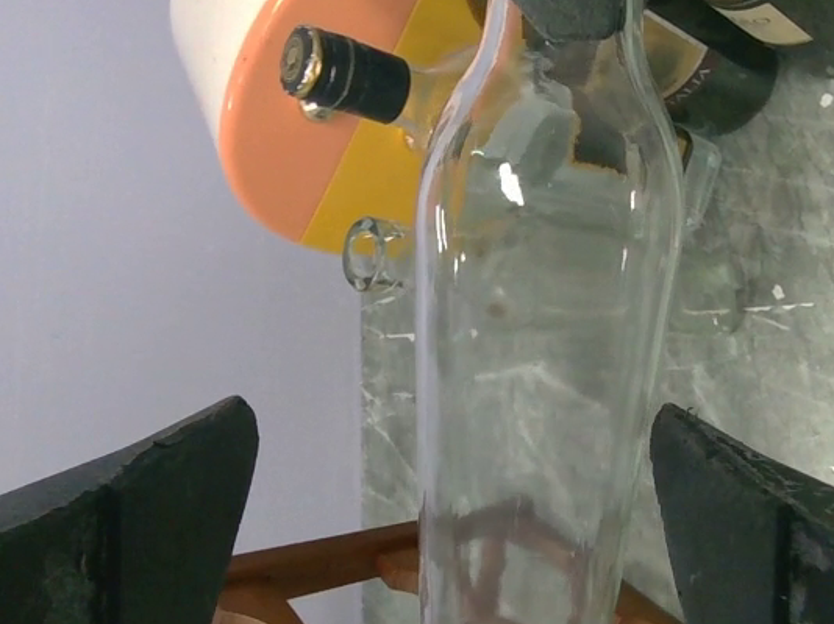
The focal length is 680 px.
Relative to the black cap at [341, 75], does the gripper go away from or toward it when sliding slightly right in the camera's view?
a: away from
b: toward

a

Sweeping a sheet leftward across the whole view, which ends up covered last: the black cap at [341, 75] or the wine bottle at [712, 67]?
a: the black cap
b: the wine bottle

a

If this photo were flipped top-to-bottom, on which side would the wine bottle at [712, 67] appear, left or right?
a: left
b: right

b

